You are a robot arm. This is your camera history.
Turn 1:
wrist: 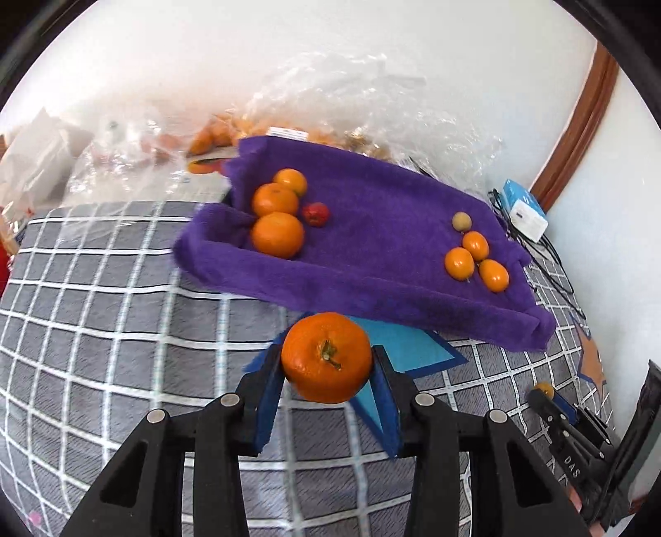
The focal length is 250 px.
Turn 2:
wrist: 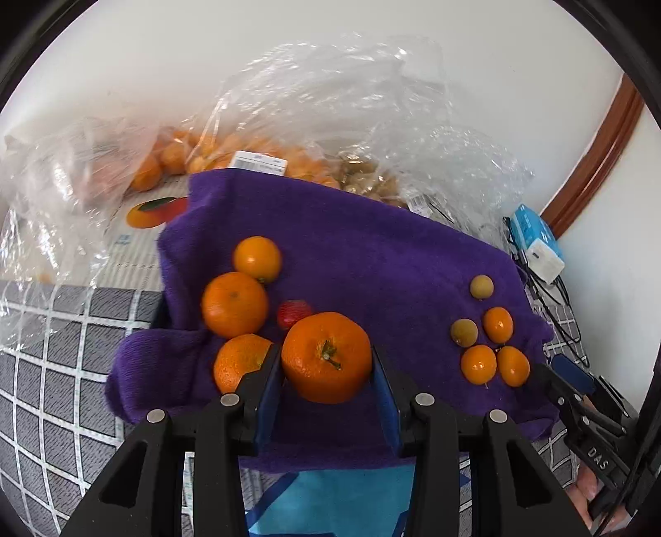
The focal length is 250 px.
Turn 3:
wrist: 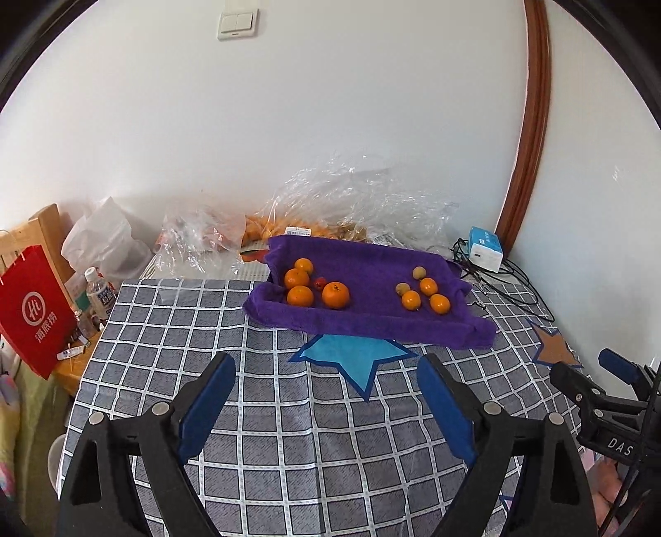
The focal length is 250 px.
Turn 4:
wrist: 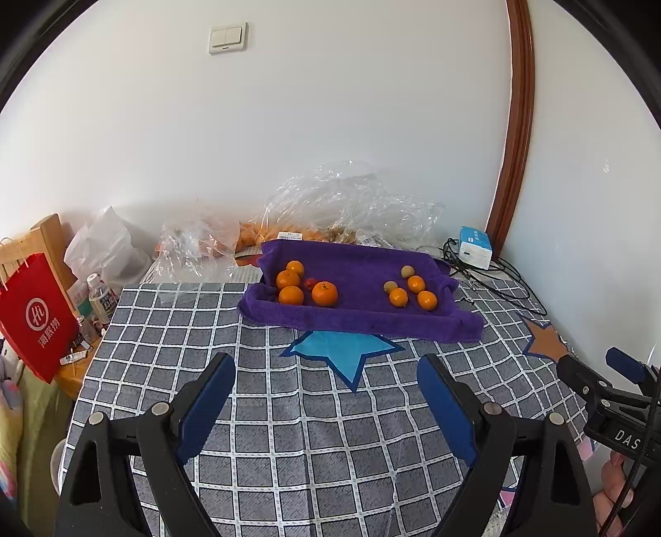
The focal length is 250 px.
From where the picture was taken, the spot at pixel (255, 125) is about 48cm away.
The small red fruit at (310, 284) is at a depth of 43cm.
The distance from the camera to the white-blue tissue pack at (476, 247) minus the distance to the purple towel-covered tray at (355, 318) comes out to 19cm.
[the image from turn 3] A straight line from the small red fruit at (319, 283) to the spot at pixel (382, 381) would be 18cm long.
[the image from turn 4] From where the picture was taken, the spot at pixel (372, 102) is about 48cm away.
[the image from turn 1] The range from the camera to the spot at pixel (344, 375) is 9cm.
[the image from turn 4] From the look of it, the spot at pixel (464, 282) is 50cm from the camera.
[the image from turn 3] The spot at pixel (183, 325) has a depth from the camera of 33cm.
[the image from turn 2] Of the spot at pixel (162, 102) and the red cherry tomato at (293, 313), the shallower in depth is the red cherry tomato at (293, 313).
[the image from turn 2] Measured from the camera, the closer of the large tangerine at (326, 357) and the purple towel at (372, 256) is the large tangerine.
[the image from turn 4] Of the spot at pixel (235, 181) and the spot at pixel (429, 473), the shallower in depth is the spot at pixel (429, 473).
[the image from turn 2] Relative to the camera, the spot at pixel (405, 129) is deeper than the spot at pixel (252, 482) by 14cm.
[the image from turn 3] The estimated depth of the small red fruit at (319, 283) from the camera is 41cm.
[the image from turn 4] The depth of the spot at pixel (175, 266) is 42cm.
